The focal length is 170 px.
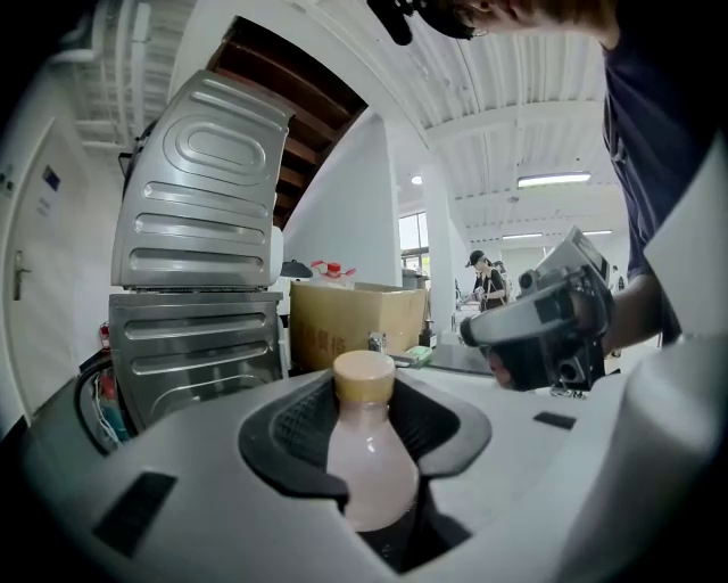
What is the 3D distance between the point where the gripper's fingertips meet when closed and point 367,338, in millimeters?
488

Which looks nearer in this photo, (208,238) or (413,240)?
(208,238)

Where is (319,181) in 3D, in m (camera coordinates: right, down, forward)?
(-0.488, -1.169, 1.632)

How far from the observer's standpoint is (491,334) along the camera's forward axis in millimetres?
115

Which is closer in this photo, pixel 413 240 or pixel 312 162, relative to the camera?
pixel 312 162

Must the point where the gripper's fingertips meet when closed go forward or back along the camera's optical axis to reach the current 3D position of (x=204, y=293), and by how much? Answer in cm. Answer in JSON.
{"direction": "forward", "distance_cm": 26.0}

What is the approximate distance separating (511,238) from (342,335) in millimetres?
7059

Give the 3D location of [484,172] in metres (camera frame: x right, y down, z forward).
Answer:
(1.866, -1.849, 2.053)

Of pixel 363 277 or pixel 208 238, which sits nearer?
pixel 208 238

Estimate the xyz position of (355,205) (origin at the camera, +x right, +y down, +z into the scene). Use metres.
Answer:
(-0.076, -0.707, 1.340)

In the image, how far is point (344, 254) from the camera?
142.0 cm

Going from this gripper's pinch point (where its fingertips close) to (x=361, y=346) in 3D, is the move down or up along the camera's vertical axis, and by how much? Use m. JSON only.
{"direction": "down", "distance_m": 0.148}

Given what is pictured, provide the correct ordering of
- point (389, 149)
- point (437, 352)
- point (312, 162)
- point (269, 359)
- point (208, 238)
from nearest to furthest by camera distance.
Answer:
point (208, 238)
point (269, 359)
point (437, 352)
point (389, 149)
point (312, 162)

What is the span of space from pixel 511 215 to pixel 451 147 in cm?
337.7

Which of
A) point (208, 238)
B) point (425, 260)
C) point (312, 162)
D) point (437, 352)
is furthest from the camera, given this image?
point (425, 260)

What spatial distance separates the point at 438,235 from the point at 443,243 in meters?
0.105

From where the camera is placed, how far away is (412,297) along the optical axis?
0.766 metres

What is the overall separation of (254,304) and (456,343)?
4.280 feet

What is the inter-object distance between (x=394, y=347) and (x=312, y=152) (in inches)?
70.84

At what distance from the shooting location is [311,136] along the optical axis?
117.6 centimetres

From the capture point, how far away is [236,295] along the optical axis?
1.455 feet

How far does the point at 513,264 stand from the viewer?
5044mm

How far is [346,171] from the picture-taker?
1401mm

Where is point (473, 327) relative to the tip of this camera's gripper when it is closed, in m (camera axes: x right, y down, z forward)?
(0.080, -0.024, 0.013)

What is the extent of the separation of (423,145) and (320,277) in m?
1.772

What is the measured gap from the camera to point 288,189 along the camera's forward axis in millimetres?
1526

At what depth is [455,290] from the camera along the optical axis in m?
1.809
